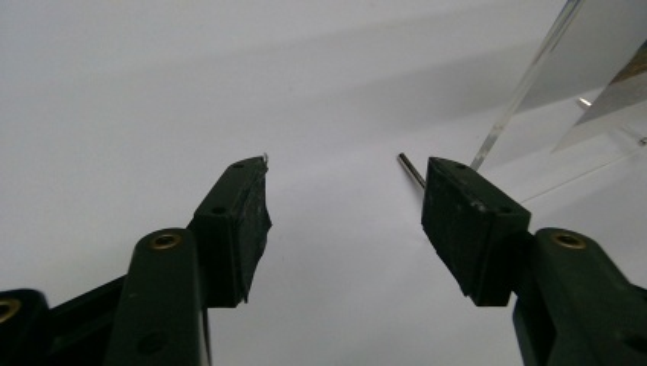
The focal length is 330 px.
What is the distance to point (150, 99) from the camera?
244 mm

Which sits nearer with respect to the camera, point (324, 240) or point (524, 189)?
point (324, 240)

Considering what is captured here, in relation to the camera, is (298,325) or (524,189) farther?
(524,189)

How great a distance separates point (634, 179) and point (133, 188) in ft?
1.32

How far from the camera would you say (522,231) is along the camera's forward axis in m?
0.08

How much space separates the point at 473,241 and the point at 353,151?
0.18 m

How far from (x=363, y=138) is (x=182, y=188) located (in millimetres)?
138

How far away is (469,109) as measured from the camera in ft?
0.98

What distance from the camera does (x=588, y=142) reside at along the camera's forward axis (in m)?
0.30

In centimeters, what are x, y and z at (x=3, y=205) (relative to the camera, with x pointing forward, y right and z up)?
(19.0, -18.5, -1.3)

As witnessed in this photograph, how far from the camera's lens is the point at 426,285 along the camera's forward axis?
0.21 meters

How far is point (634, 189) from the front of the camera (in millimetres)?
285

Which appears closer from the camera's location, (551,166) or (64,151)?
(64,151)

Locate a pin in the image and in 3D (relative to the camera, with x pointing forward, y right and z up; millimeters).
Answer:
(411, 170), at (252, 66, 10)

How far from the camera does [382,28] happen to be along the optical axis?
33.4 cm

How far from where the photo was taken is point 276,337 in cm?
18.3

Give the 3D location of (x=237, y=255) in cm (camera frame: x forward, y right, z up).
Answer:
(7.9, -2.1, -1.7)

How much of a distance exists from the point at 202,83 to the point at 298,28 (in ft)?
0.37
